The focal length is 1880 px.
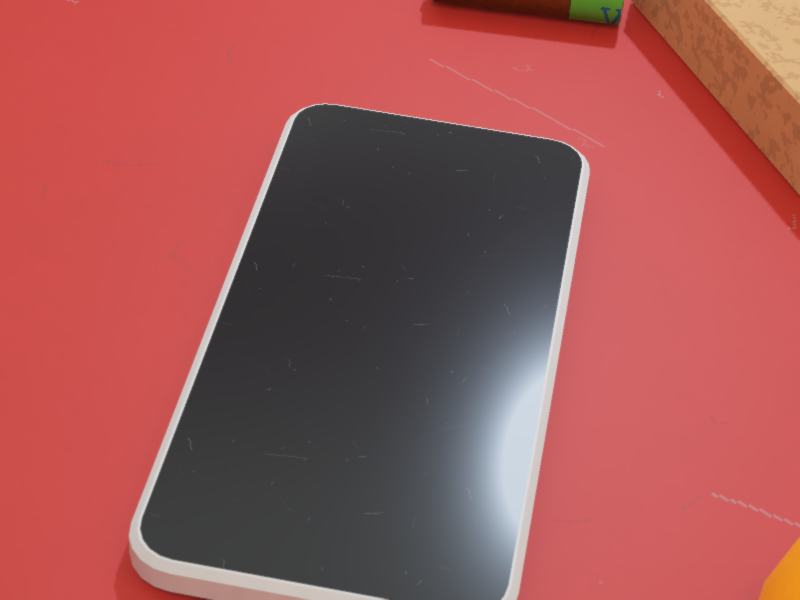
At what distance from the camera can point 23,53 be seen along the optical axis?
469mm

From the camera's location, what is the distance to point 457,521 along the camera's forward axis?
35.0cm

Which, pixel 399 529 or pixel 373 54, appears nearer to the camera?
pixel 399 529

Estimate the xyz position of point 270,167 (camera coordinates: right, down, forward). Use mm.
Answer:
(-30, -30, 430)

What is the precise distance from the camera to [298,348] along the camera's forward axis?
15.08 inches

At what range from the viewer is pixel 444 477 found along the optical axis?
0.359 meters

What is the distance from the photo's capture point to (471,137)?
442mm

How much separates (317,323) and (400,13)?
13.4cm

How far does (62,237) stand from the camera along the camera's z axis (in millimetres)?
417

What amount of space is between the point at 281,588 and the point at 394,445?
4.1 centimetres

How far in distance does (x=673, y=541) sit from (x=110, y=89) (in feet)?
0.611

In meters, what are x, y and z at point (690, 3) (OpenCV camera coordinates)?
(0.074, -0.075, 0.477)

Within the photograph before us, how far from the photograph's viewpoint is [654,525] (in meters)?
0.364

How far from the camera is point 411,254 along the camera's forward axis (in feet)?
1.338

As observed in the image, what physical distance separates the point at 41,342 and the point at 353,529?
0.282ft

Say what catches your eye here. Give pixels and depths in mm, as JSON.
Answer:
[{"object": "phone", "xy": [373, 370], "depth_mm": 380}]

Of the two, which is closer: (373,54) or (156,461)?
(156,461)

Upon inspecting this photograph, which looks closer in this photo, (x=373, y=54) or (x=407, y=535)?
(x=407, y=535)
